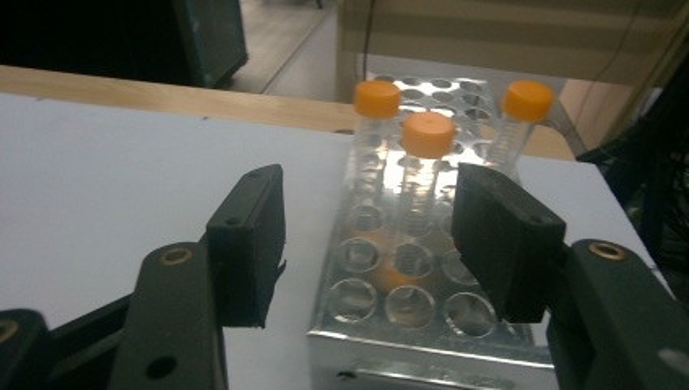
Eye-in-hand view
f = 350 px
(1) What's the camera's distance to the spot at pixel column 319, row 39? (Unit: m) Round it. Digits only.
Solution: 2.48
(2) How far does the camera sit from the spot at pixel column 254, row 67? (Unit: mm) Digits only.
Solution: 2085
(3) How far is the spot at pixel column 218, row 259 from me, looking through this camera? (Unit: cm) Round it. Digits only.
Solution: 8
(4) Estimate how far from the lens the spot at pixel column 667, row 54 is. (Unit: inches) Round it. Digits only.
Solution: 46
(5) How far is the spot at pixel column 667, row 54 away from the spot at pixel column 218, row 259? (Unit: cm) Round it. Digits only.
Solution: 162
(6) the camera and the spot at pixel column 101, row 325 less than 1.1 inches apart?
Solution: no
